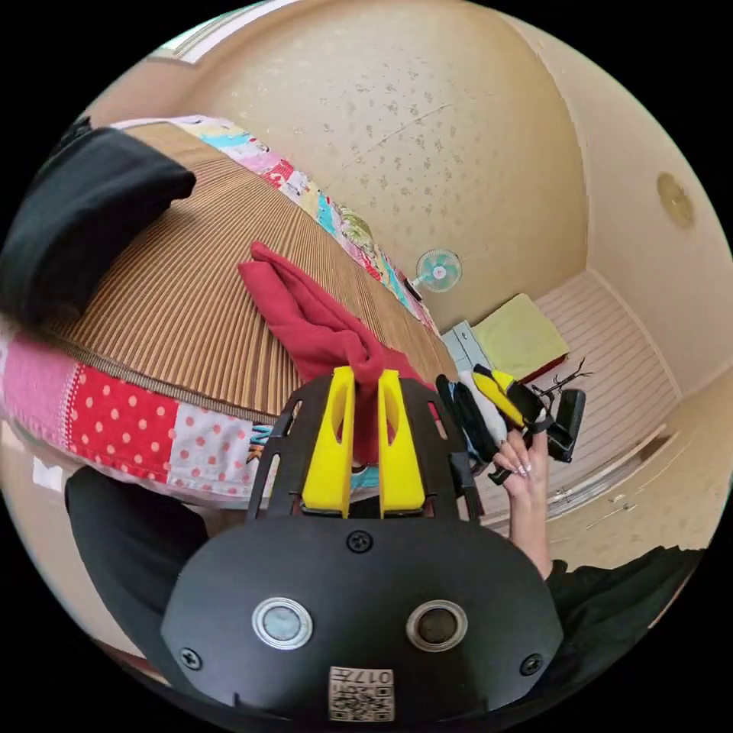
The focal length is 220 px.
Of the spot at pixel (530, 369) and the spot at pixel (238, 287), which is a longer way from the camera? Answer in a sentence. Looking at the spot at pixel (530, 369) and the spot at pixel (238, 287), the one further back is the spot at pixel (530, 369).
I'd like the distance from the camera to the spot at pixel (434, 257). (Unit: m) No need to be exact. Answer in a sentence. The camera is separated from the spot at pixel (434, 257) by 1.6 meters.
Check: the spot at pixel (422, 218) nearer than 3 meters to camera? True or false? True.
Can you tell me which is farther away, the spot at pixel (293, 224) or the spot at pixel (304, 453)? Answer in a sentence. Of the spot at pixel (293, 224) and the spot at pixel (304, 453), the one sitting further away is the spot at pixel (293, 224).
